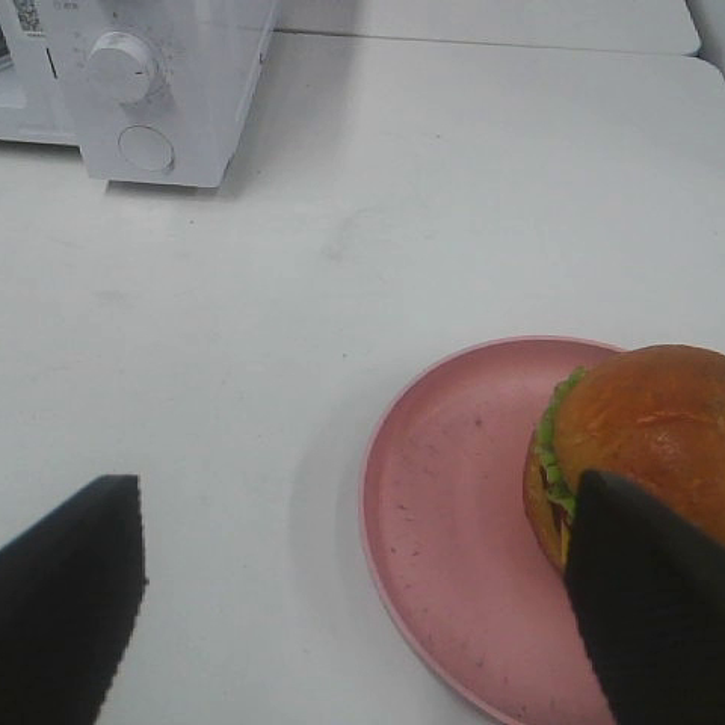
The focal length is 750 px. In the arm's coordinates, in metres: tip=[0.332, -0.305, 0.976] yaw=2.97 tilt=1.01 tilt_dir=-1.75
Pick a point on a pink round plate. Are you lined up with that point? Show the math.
Pink round plate: pixel (452, 499)
Spot straight below the gripper: below the image
Error right in the image ≈ 0.062 m
Error up in the image ≈ 0.117 m
Image right, in the arm's axes = (cos(yaw), sin(yaw)) = (cos(2.97), sin(2.97)) = (-0.985, 0.171)
Image up, in the arm's axes = (-sin(yaw), cos(yaw)) = (-0.171, -0.985)
Move = error right · image right + error up · image up = 0.062 · (-0.985, 0.171) + 0.117 · (-0.171, -0.985) = (-0.081, -0.105) m
Goal = tip + move = (0.332, -0.305) + (-0.081, -0.105) = (0.251, -0.410) m
Length of the move = √((-0.081)² + (-0.105)²) = 0.133 m
Lined up (within 0.02 m)? 0.133 ≥ 0.02, so no
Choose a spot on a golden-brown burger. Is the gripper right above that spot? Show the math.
Golden-brown burger: pixel (678, 446)
Spot straight below the gripper: below the image
Error right in the image ≈ 0.136 m
Error up in the image ≈ 0.098 m
Image right, in the arm's axes = (cos(yaw), sin(yaw)) = (cos(2.97), sin(2.97)) = (-0.985, 0.171)
Image up, in the arm's axes = (-sin(yaw), cos(yaw)) = (-0.171, -0.985)
Move = error right · image right + error up · image up = 0.136 · (-0.985, 0.171) + 0.098 · (-0.171, -0.985) = (-0.151, -0.073) m
Goal = tip + move = (0.332, -0.305) + (-0.151, -0.073) = (0.181, -0.378) m
Length of the move = √((-0.151)² + (-0.073)²) = 0.168 m
Lined up (within 0.02 m)? 0.168 ≥ 0.02, so no
